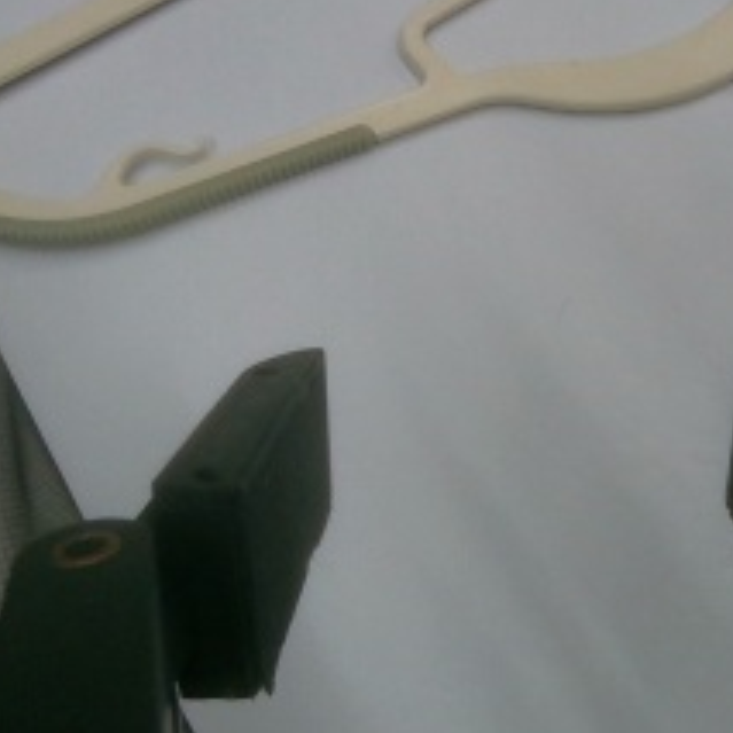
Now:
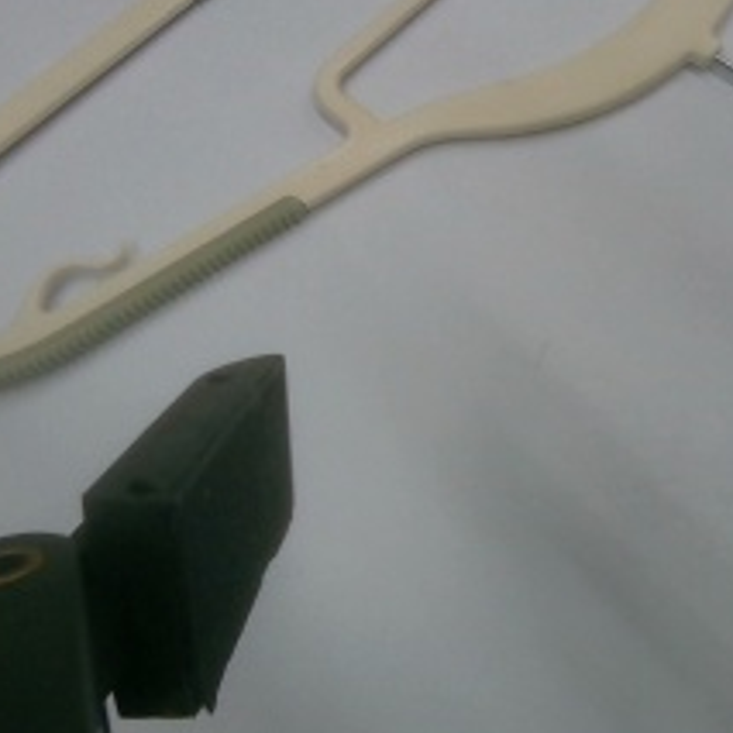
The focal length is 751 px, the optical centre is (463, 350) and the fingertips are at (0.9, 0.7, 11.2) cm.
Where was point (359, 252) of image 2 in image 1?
[416, 189]
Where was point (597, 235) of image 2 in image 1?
[628, 216]
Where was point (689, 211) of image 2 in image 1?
[714, 211]
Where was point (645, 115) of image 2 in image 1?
[690, 117]
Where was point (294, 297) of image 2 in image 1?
[348, 217]
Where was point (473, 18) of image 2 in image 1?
out of view
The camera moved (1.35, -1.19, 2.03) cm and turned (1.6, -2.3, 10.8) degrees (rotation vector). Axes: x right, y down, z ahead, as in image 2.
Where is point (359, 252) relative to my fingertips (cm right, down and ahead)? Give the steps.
In image 1: (416, 189)
Lens distortion: small
With the camera's turn undone = (416, 189) rotated by (-1.6, 2.3, -10.8) degrees = (419, 220)
Shift in x = 419 - 359 = 60 px
Pixels from centre = 419 - 463 = -44 px
Depth = (focal length · move right - pixels from centre · move ahead) / shift = (751 · 1.35 - (-44) · 2.03) / 60 = (1013.85 - (-89.32)) / 60 = 1103.17 / 60 = 18.4 cm
Right of the camera = (x - centre x) · depth / focal length = (359 - 463) · 18.4 / 751 = -2.5 cm
Down from the camera = (y - centre y) · depth / focal length = (252 - 350) · 18.4 / 751 = -2.4 cm
From the fingertips = (right, down, depth) - fingertips = (-2.5, -2.4, 18.4) - (0.9, 0.7, 11.2) = (-3.4, -3.1, 7.2) cm
Would closing now pinch that exact spot? no
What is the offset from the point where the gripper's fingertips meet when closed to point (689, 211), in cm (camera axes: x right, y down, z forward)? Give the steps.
In image 1: (714, 211)
Lens distortion: small
With the camera's turn undone = (714, 211) rotated by (-1.6, 2.3, -10.8) degrees = (717, 183)
Shift in x = 717 - 689 = 28 px
Pixels from centre = 717 - 463 = 254 px
Depth = (focal length · move right - pixels from centre · move ahead) / shift = (751 · 1.35 - 254 · 2.03) / 28 = (1013.85 - 515.62) / 28 = 498.23 / 28 = 17.8 cm
Right of the camera = (x - centre x) · depth / focal length = (689 - 463) · 17.8 / 751 = 5.4 cm
Down from the camera = (y - centre y) · depth / focal length = (211 - 350) · 17.8 / 751 = -3.3 cm
From the fingertips = (right, down, depth) - fingertips = (5.4, -3.3, 17.8) - (0.9, 0.7, 11.2) = (4.5, -4.0, 6.6) cm
Would closing now pinch that exact spot? no
